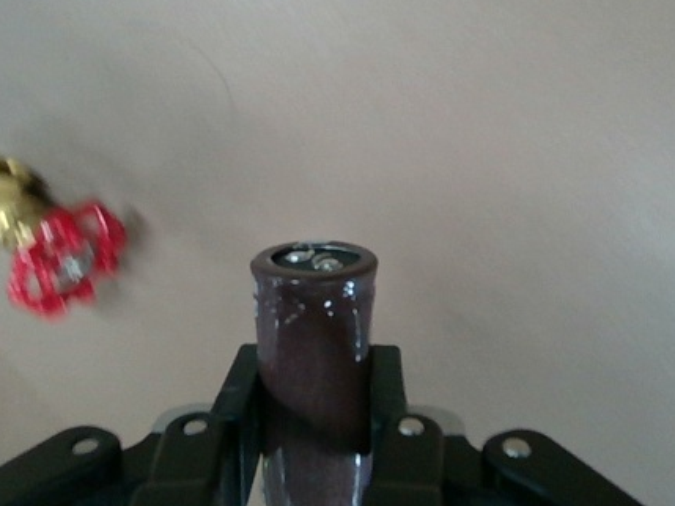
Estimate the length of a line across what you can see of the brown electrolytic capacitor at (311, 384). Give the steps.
Physical span ≈ 2.4 cm
Edges: (265, 384), (368, 384)
Span in the image = 368 - 265 = 103 px
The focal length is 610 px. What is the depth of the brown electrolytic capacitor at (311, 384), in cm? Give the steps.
Distance = focal length × physical span / span in the image = 610 × 2.4 / 103 = 14.2 cm
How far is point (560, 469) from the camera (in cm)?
10.3
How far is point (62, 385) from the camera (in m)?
0.288
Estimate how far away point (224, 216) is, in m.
0.269
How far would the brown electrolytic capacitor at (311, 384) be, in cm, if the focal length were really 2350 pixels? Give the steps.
Distance = focal length × physical span / span in the image = 2350 × 2.4 / 103 = 54.8 cm
